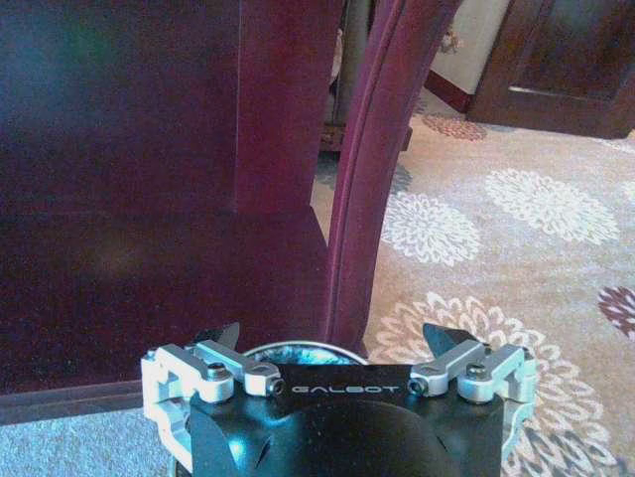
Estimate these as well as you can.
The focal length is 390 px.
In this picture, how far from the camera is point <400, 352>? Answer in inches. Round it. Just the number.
30

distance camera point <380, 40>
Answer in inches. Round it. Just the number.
15

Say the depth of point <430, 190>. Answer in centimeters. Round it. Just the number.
126

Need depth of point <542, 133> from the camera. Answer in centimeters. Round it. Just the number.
187

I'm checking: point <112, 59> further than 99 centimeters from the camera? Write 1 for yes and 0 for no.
0

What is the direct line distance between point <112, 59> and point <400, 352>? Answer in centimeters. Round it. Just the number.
74

